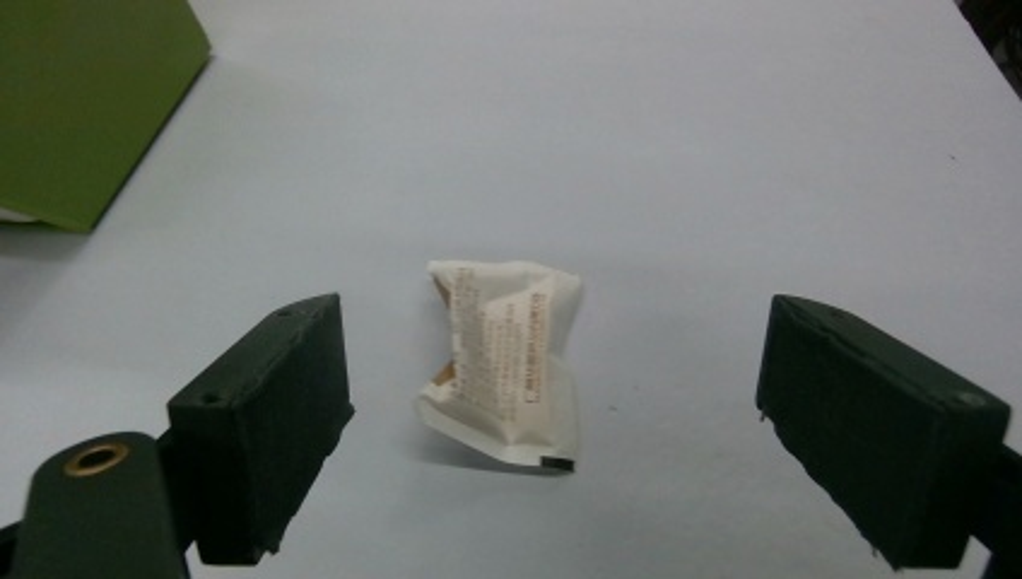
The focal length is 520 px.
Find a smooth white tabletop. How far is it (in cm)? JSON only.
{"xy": [676, 145], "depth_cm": 21.3}
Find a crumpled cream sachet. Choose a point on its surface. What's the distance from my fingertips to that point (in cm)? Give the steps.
Where the fingertips would meet: pixel (551, 329), depth ≈ 11.2 cm
Crumpled cream sachet: pixel (507, 360), depth ≈ 15.4 cm
Forward = object depth − fingertip depth = 15.4 − 11.2 = 4.2 cm
Right of the fingertips ≈ -0.9 cm
Down from the fingertips ≈ 1.2 cm
Total distance = √(forward² + right² + down²) = √(4.2² + (-0.9)² + 1.2²) = 4.5 cm
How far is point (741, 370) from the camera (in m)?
0.16
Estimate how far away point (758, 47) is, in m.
0.25
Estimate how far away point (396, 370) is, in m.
0.16
